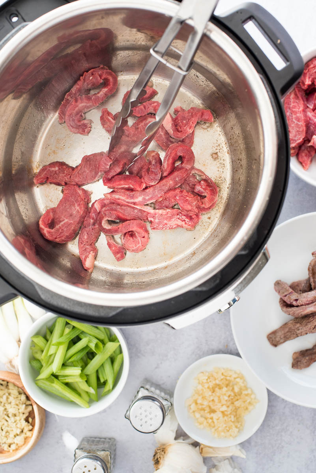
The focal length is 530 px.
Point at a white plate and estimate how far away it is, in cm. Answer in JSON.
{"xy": [187, 392], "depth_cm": 56.1}
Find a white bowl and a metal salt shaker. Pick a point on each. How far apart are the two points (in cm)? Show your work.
White bowl: pixel (54, 399), depth ≈ 54.8 cm
Metal salt shaker: pixel (149, 407), depth ≈ 53.3 cm
Difference across the image ≈ 9.8 cm
Depth difference = 54.8 - 53.3 = 1.5 cm
Total distance = sqrt(difference across the image^2 + depth difference^2) = sqrt(9.8^2 + 1.5^2) = 9.9 cm
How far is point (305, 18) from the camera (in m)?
0.545
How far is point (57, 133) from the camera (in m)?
0.533
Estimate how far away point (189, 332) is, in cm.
56.6
